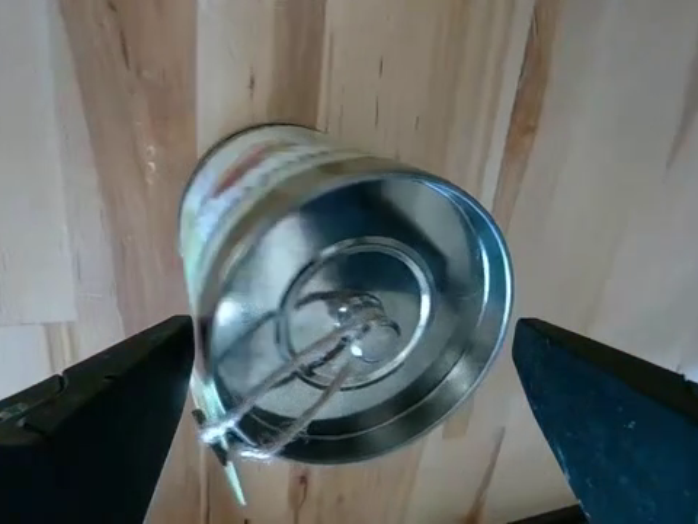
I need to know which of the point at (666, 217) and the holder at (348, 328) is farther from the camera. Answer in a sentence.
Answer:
Of the point at (666, 217) and the holder at (348, 328), the camera is farther from the point at (666, 217).
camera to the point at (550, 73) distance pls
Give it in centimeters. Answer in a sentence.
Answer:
The distance between the lens and the point at (550, 73) is 21.1 centimeters.
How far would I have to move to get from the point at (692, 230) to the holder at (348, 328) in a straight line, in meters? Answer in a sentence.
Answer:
The distance of the point at (692, 230) from the holder at (348, 328) is about 0.265 meters.
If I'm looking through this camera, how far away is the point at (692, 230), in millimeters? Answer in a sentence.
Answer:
Along the camera's viewing axis, the point at (692, 230) is 285 millimeters out.
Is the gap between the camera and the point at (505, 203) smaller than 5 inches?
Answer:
No
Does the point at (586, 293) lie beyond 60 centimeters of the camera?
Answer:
No
